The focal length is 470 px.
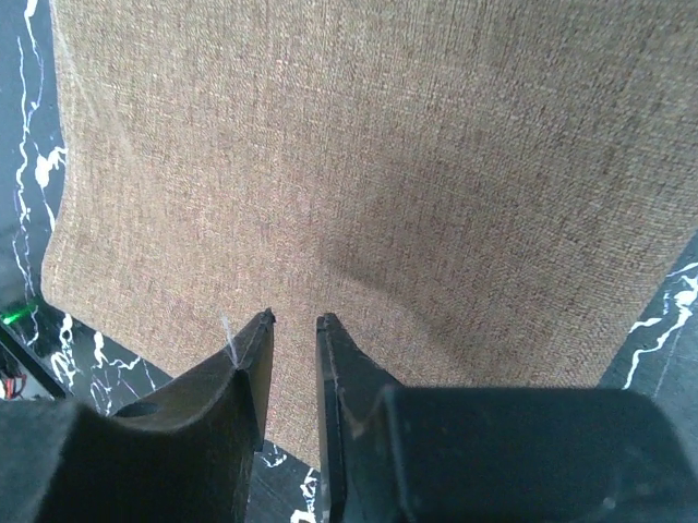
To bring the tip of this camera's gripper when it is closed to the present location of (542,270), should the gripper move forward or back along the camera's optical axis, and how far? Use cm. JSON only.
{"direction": "back", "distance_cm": 3.7}

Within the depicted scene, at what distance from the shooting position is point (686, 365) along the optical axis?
0.434 feet

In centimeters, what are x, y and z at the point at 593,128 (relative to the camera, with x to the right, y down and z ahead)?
(6.0, -3.3, 12.0)

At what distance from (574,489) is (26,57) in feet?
0.934

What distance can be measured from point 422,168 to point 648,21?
0.063 meters

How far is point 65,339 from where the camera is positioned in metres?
0.323

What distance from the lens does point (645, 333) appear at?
0.441 feet

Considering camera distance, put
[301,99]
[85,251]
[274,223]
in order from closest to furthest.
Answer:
[301,99] → [274,223] → [85,251]

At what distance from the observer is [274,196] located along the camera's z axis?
176mm

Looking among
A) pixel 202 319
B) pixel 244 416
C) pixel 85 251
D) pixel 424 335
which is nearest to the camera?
pixel 244 416

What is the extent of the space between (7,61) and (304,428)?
239 millimetres

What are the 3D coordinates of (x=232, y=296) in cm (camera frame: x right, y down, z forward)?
(-5.0, 1.5, 20.1)

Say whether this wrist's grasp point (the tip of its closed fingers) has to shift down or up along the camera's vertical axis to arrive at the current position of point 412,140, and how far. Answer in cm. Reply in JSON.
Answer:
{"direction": "up", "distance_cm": 5.6}

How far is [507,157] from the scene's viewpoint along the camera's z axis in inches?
5.22

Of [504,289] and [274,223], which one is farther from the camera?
[274,223]

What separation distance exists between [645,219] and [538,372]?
1.69 inches

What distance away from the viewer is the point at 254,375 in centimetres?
11.1

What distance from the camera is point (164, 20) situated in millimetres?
172

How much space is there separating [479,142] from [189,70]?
0.112 meters

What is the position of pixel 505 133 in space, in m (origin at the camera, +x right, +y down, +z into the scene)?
(0.042, -0.035, 0.131)

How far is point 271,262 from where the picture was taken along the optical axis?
0.186m

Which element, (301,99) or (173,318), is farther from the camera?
(173,318)

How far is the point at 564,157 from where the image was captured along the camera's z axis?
0.126 m

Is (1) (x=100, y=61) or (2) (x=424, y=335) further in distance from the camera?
(1) (x=100, y=61)

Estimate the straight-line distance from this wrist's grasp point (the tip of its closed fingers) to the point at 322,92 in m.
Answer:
0.075

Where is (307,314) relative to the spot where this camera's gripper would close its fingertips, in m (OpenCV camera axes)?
(0.002, 0.001, 0.036)

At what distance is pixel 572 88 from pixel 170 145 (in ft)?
0.486
